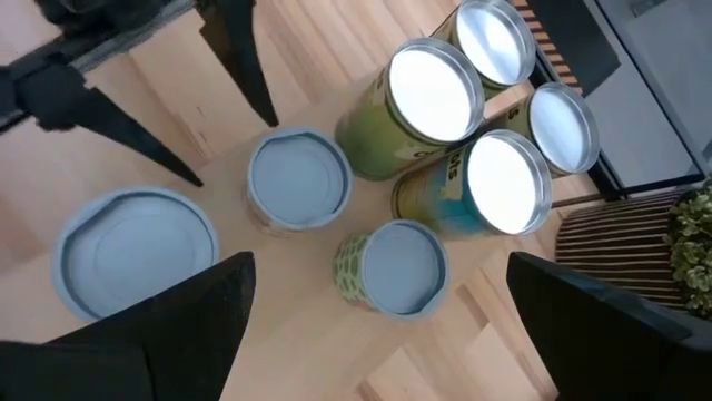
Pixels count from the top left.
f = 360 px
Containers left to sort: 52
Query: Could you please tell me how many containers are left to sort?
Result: 52 containers
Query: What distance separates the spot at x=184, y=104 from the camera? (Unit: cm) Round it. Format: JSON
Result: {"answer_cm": 30}
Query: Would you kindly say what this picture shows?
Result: It shows a view past black gripper parts of cans and grey-lidded containers on a light wooden surface, with a potted plant to the right.
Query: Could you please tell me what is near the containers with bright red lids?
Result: The lids on those containers are grey, not red, and there are metal cans near them.
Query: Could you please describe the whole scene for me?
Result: Several metal cans with shiny lids stand close together on a light wooden surface, near three round containers with grey lids. A plant in a dark striped pot is at the right edge. Black gripper parts reach in from the left and from the bottom corners.
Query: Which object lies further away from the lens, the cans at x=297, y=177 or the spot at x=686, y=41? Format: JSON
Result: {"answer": "spot at x=686, y=41"}
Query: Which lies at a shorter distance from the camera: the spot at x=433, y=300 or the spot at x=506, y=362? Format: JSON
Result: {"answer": "spot at x=433, y=300"}
